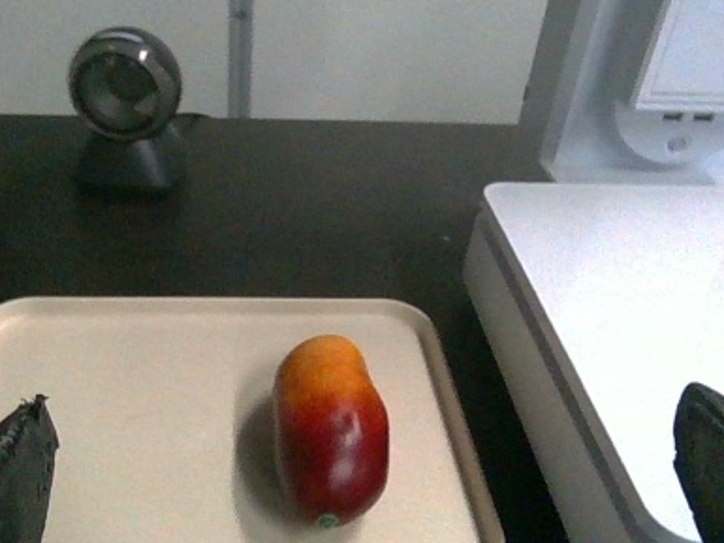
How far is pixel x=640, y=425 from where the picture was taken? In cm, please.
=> 35.0
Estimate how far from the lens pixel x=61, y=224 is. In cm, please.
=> 58.4
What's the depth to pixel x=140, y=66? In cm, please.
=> 58.2
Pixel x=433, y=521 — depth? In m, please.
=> 0.398
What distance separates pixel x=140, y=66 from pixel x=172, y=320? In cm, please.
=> 21.5
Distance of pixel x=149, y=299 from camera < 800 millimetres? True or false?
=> True.
